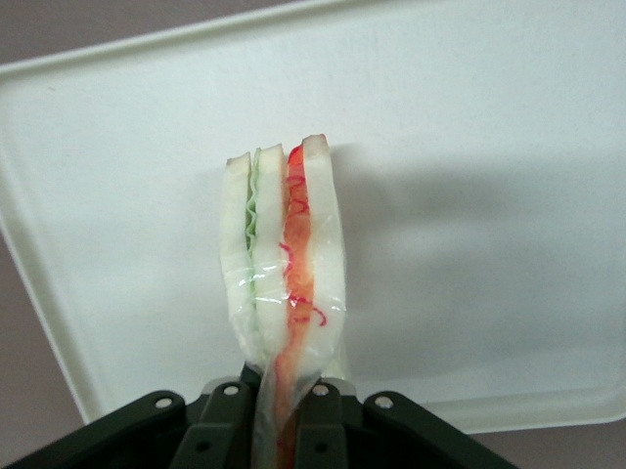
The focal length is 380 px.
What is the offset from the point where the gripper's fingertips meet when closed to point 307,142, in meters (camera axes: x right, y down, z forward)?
(0.008, -0.098, 0.014)

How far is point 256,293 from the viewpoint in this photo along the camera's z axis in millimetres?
143

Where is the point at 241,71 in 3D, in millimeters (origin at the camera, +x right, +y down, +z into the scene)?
(-41, -92, 207)

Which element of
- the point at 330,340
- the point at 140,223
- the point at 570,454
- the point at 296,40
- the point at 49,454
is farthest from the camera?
the point at 570,454

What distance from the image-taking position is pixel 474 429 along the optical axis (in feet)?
0.854

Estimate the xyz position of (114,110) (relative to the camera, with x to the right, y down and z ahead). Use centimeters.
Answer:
(-11.6, -7.4, 21.8)

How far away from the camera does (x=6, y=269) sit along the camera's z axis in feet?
0.846

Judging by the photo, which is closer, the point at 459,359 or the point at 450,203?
the point at 450,203

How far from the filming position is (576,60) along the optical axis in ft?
0.638

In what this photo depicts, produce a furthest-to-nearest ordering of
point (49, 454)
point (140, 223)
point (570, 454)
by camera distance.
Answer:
point (570, 454), point (140, 223), point (49, 454)

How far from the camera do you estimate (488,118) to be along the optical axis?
20.5 centimetres

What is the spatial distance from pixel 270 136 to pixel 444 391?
20.3cm

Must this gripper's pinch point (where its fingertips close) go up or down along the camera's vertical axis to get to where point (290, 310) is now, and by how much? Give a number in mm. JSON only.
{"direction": "up", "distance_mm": 27}

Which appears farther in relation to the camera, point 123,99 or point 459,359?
point 459,359

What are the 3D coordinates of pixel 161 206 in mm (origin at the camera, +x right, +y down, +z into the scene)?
(-95, -20, 233)

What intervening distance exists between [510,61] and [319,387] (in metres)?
0.188

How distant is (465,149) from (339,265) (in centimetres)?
11.6

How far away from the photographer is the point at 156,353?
0.266 m

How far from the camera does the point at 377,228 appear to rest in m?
0.226

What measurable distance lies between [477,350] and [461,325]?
0.072 ft

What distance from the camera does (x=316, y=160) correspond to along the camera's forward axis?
0.558ft

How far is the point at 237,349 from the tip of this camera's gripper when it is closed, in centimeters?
10.8

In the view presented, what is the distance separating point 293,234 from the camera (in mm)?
152

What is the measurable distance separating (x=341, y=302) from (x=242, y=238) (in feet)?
0.162

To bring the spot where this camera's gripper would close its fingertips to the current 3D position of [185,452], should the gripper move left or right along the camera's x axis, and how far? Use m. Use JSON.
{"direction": "left", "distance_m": 0.017}

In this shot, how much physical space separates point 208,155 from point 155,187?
40 mm

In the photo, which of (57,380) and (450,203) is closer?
(450,203)
